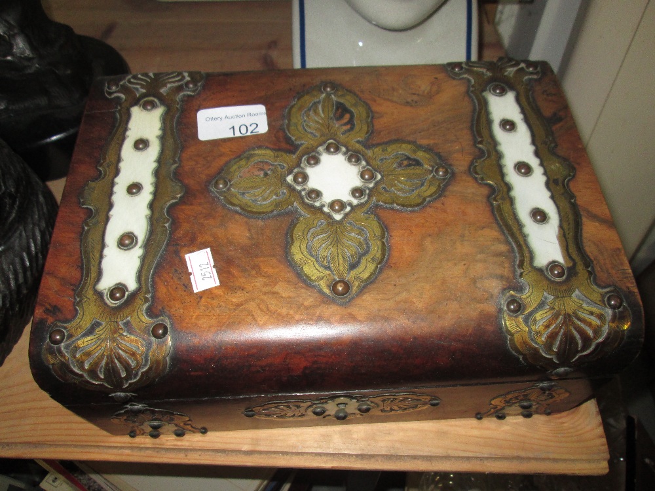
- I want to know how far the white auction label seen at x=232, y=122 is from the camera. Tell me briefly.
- That's 426 mm.
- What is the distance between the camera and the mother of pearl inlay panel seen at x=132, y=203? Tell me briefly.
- 400 mm or so.
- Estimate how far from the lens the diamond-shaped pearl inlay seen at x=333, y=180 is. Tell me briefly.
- Close to 408 mm.
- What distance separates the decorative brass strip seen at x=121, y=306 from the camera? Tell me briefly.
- The depth is 374 mm.
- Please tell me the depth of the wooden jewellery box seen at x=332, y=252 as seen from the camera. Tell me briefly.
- It's 388 mm away.
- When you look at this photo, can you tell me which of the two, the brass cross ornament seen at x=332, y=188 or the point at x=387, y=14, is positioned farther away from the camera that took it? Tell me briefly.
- It's the point at x=387, y=14.
